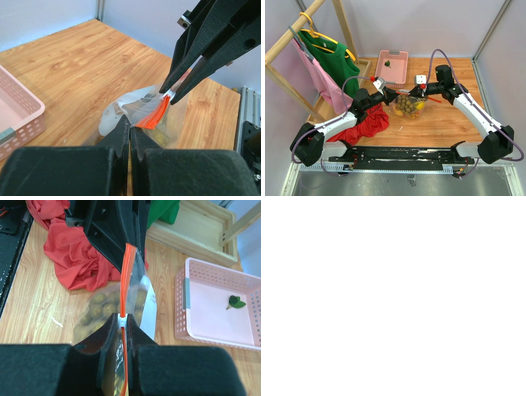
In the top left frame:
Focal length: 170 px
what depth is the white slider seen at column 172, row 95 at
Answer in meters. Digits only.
0.164

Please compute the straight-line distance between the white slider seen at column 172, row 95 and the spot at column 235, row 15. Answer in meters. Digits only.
0.084

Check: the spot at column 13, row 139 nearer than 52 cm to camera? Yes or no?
yes

